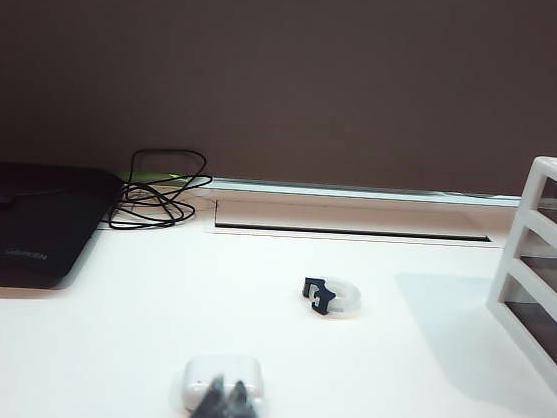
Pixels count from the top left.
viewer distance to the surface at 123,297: 0.420 m
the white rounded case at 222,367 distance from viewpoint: 0.321 m
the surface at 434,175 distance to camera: 0.715 m
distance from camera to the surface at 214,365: 0.322 m
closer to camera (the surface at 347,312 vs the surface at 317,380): the surface at 317,380
